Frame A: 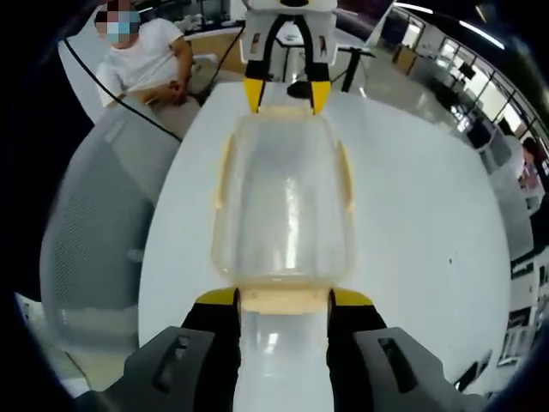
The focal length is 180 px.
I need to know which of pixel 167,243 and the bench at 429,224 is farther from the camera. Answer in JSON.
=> {"estimate": "bench at 429,224"}
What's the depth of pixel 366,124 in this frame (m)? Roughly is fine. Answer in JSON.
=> {"estimate_m": 0.38}
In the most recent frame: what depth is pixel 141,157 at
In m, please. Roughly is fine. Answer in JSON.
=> {"estimate_m": 0.26}
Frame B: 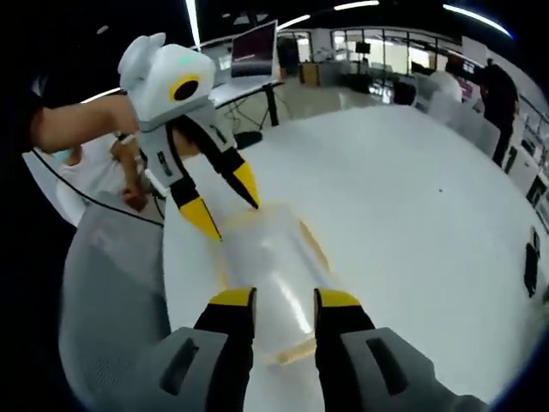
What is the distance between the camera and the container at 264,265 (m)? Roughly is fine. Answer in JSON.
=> {"estimate_m": 0.25}
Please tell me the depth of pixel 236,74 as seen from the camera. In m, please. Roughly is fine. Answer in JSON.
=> {"estimate_m": 0.63}
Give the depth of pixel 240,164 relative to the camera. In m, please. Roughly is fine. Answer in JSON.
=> {"estimate_m": 0.18}
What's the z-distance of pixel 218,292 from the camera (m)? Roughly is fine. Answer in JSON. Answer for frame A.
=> {"estimate_m": 0.10}
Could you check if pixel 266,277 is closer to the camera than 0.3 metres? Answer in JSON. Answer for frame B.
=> {"estimate": true}
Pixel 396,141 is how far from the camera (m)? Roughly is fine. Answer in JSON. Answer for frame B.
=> {"estimate_m": 0.45}
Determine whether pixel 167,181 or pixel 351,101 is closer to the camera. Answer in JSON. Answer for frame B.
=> {"estimate": "pixel 167,181"}
